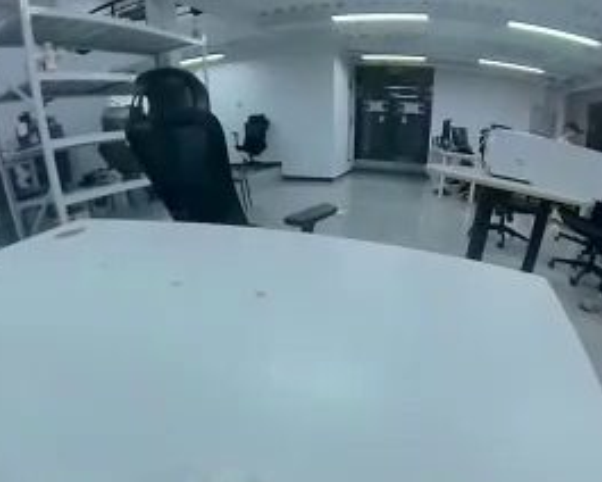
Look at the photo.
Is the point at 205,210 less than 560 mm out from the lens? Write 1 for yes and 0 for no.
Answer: 0
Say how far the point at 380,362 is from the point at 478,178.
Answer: 1891 mm
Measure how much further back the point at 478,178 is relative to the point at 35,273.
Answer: 1475 mm
